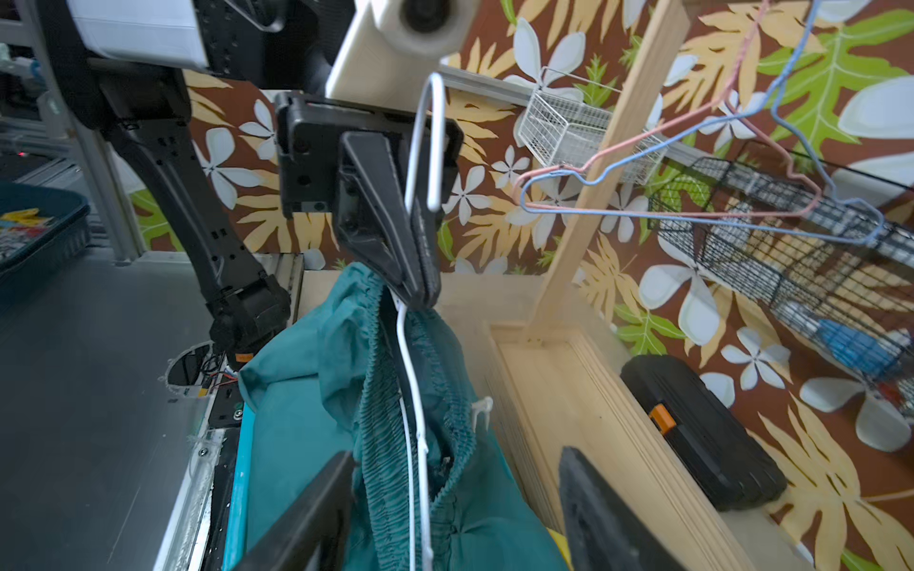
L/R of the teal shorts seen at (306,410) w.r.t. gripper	left
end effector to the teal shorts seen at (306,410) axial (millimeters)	162
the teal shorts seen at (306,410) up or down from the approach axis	down
